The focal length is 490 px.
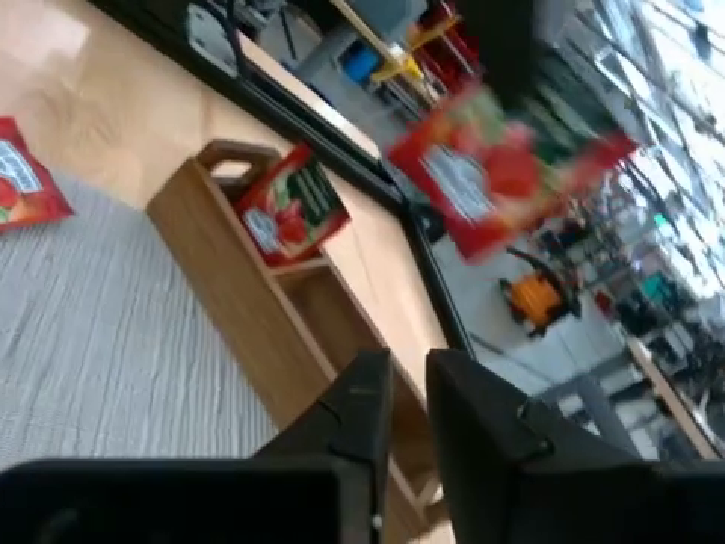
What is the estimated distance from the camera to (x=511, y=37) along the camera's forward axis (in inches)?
7.01

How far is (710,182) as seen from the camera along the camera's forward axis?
421.2 centimetres

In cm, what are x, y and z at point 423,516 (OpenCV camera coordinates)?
(3.2, 12.7, 25.2)

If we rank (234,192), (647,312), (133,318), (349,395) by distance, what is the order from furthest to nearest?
(647,312)
(234,192)
(133,318)
(349,395)

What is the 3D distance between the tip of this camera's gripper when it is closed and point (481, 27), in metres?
0.14

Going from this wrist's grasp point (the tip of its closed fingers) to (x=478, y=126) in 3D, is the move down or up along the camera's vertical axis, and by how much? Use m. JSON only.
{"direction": "up", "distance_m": 0.076}

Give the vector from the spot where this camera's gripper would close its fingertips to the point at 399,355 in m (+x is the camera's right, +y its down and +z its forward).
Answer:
(0.022, 0.056, 0.326)

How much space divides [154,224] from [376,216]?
1.083ft

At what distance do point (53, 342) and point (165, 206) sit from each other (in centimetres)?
10.6

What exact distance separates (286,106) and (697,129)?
4.95 metres

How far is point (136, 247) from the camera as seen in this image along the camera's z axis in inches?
10.75

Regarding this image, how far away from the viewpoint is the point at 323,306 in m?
0.33

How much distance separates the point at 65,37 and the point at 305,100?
0.33 m

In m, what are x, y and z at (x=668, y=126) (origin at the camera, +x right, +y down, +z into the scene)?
(2.780, -1.326, 4.407)

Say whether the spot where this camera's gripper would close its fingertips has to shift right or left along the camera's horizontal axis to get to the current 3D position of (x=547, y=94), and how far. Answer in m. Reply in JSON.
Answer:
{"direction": "right", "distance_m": 0.059}

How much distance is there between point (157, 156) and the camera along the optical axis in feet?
1.10

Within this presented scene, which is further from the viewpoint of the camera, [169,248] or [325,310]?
[325,310]

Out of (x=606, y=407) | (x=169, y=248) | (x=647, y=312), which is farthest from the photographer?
(x=647, y=312)

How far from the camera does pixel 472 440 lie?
0.07 metres

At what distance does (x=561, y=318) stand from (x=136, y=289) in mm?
3923

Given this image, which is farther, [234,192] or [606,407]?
[606,407]

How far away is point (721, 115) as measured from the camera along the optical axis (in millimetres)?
4115

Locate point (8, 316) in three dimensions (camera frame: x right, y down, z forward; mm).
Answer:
(-146, 18, 199)

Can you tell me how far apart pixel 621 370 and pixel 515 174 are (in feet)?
8.88

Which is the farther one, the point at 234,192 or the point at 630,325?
the point at 630,325

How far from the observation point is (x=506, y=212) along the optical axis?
0.616 feet

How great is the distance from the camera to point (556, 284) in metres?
3.78
